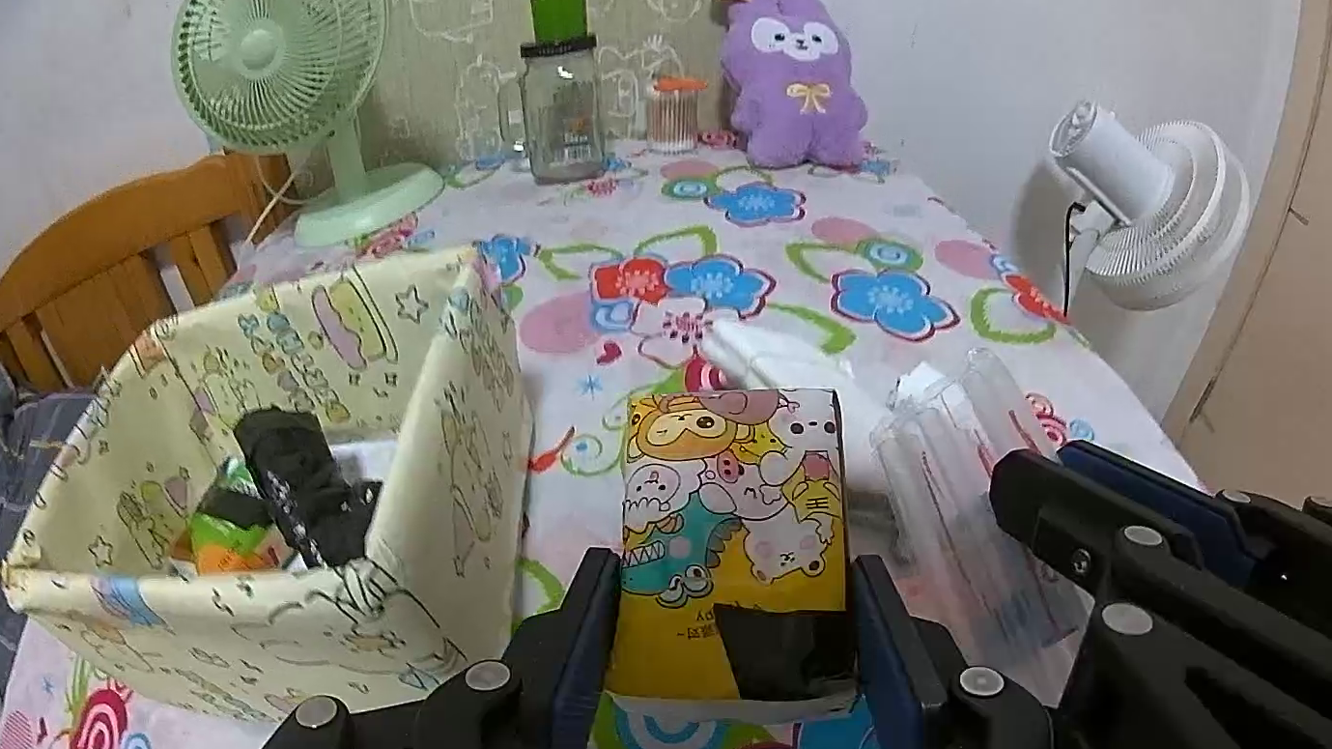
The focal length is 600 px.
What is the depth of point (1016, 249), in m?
0.84
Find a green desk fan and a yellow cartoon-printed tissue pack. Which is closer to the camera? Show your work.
Green desk fan: at (279, 55), depth ≈ 30.5 cm
Yellow cartoon-printed tissue pack: at (735, 509), depth ≈ 11.8 cm
Depths: 11.8 < 30.5
Answer: yellow cartoon-printed tissue pack
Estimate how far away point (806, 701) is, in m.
0.10
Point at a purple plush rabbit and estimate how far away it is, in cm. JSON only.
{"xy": [798, 74], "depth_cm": 51.1}
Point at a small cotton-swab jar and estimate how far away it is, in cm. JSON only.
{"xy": [675, 115], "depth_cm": 56.0}
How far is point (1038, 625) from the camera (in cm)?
12.0
